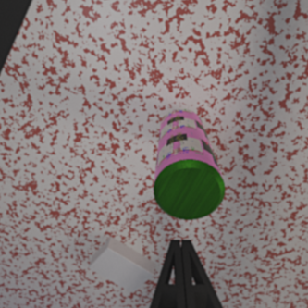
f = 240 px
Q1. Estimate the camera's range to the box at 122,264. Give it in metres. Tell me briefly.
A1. I'd say 0.379 metres.

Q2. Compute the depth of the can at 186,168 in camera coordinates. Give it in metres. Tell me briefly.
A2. It's roughly 0.168 metres from the lens.

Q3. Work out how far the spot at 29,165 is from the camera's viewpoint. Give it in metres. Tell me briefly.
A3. About 0.336 metres.

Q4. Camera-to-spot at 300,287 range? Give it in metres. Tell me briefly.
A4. Close to 0.409 metres.

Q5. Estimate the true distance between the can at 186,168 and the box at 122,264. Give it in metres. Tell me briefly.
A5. Roughly 0.268 metres.

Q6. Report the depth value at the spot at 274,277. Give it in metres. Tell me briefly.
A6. The depth is 0.402 metres.

